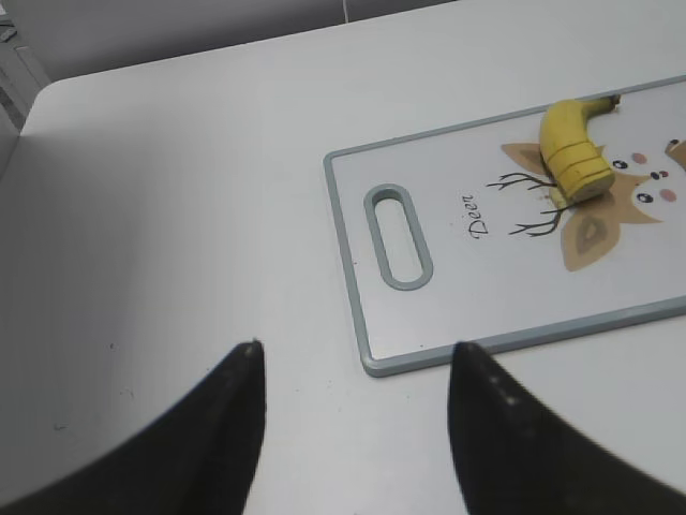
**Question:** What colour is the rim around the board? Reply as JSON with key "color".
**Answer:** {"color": "grey"}

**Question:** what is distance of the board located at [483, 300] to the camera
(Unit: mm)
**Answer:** The range from the camera to the board located at [483, 300] is 367 millimetres.

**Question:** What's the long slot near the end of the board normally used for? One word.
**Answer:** Carrying

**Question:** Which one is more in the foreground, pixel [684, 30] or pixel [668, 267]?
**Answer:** Of pixel [668, 267] and pixel [684, 30], the one nearer the lens is pixel [668, 267].

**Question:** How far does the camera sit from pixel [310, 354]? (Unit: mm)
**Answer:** Looking through the camera, pixel [310, 354] is about 365 millimetres away.

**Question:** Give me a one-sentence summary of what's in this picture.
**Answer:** A toy banana rests on a white cutting board with a cartoon deer print, on a white table with two dark gripper fingers in the foreground.

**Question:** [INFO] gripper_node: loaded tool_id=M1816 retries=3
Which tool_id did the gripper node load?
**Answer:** The gripper node loaded tool_id M1816.

